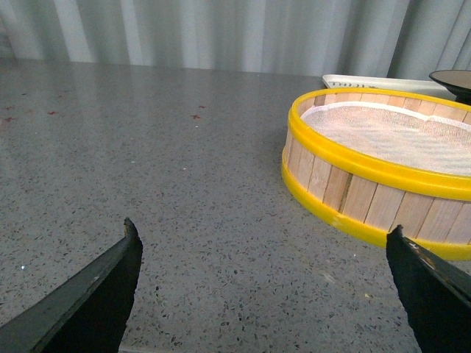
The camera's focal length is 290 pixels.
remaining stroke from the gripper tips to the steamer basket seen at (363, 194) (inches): 4.0
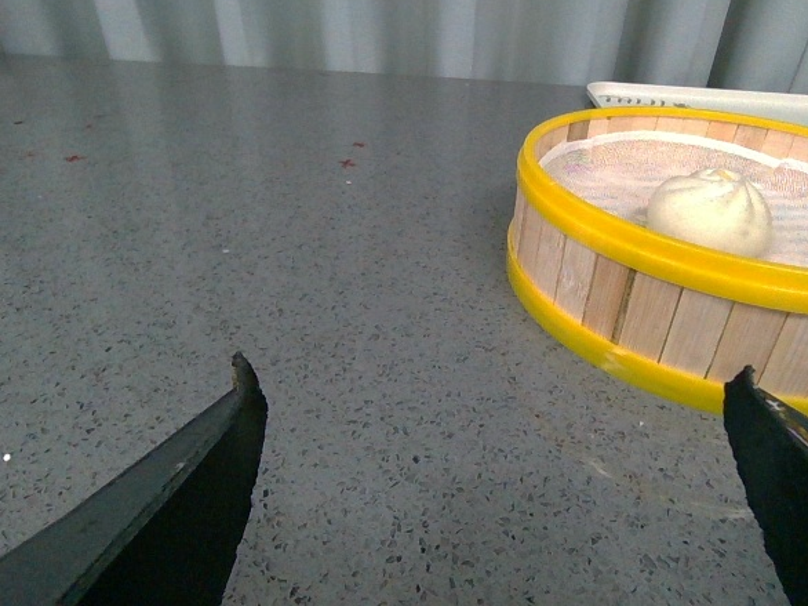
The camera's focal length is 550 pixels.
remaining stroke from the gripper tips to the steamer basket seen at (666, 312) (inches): 3.8
